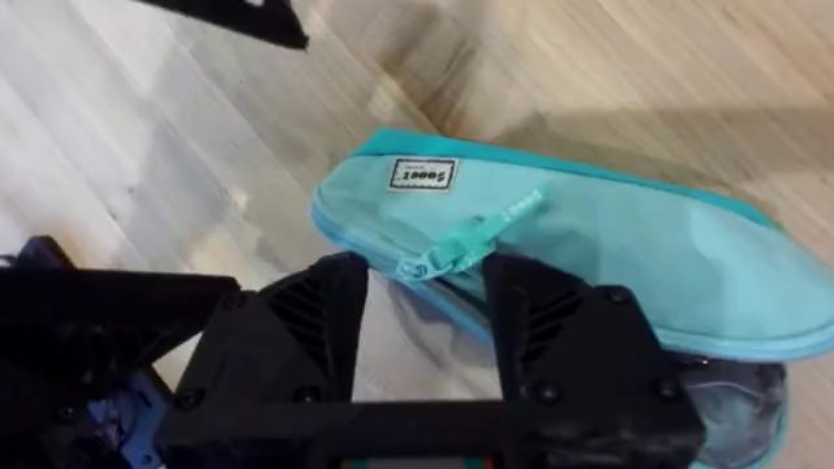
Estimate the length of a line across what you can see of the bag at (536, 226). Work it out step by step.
True size ≈ 22.5 cm
Endpoints: (377, 132), (783, 372)
Apparent size = √((783 − 377)² + (372 − 132)²) = 472 px
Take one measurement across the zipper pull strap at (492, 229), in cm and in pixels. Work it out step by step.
True size ≈ 7.1 cm
Endpoints: (406, 280), (543, 200)
Apparent size = √((543 − 406)² + (280 − 200)²) = 159 px
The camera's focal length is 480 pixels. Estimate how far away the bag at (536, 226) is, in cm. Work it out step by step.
Depth = focal length × true size / apparent size = 480 × 22.5 / 472 = 22.9 cm
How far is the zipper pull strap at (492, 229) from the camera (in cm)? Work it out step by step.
Depth = focal length × true size / apparent size = 480 × 7.1 / 159 = 21.4 cm
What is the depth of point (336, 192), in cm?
23.8
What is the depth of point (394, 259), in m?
0.217
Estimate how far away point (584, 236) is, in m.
0.210
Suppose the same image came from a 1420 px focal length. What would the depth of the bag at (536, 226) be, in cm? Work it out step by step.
Depth = focal length × true size / apparent size = 1420 × 22.5 / 472 = 67.7 cm
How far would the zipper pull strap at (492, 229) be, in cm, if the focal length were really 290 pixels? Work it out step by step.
Depth = focal length × true size / apparent size = 290 × 7.1 / 159 = 12.9 cm
